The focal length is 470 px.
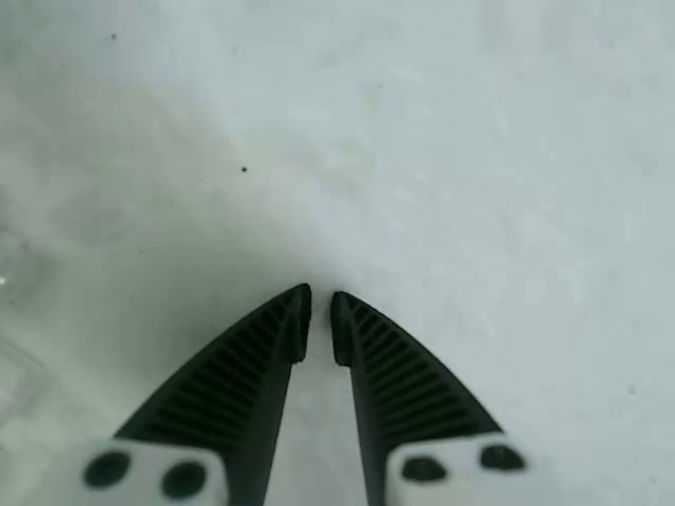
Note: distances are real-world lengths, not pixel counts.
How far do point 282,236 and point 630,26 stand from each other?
0.10 meters

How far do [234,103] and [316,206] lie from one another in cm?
3.3

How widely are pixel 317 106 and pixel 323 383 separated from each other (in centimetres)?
8.1

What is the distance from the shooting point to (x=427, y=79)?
11.6 cm

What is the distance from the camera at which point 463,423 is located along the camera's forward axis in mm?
91

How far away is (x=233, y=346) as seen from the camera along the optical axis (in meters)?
0.11

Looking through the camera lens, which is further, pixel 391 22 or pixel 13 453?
pixel 13 453

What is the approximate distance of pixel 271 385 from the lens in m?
0.10

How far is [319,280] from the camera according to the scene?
0.444 feet

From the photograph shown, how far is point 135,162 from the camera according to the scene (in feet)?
0.41

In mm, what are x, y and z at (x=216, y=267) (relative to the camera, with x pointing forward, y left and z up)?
(133, 36, -4)

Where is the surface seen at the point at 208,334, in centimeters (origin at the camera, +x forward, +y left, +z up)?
(14.0, 4.1, -2.4)

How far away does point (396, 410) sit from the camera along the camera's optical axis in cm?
9.5

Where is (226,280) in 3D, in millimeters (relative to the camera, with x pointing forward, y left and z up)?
(135, 34, -8)

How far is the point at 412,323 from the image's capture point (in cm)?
14.0

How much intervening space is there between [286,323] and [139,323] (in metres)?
0.05

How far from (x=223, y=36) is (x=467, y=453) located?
104mm

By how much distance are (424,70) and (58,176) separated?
9.7 centimetres

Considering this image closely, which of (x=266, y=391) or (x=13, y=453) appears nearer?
(x=266, y=391)

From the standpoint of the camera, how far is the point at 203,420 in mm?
90
